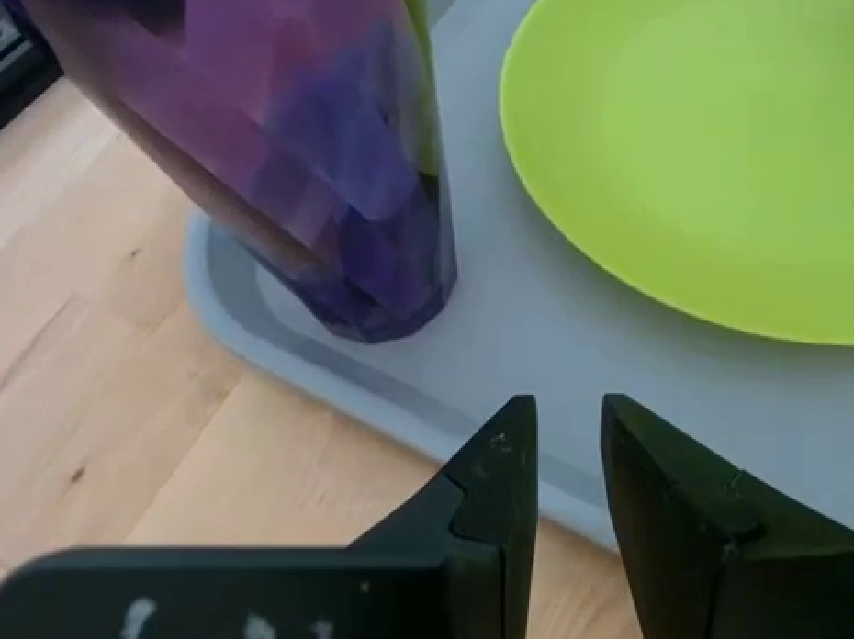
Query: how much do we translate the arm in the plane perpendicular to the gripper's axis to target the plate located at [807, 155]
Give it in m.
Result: right by 0.11m and up by 0.04m
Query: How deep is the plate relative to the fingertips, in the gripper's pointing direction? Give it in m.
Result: 0.17m
